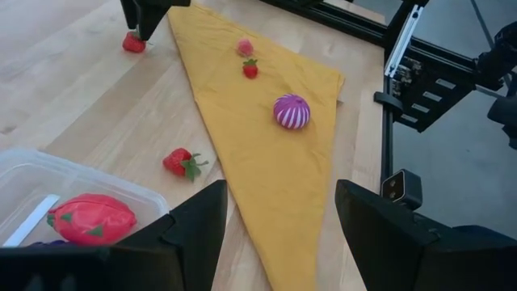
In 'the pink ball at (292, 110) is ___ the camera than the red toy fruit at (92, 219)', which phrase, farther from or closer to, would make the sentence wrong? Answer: closer to
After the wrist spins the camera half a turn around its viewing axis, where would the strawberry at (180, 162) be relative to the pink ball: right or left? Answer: right
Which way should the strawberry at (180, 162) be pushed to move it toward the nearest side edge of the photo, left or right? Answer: left
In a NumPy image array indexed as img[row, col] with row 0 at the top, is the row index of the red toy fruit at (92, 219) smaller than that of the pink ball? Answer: no
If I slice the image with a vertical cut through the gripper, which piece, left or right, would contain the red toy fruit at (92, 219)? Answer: left
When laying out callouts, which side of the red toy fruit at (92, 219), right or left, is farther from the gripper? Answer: left
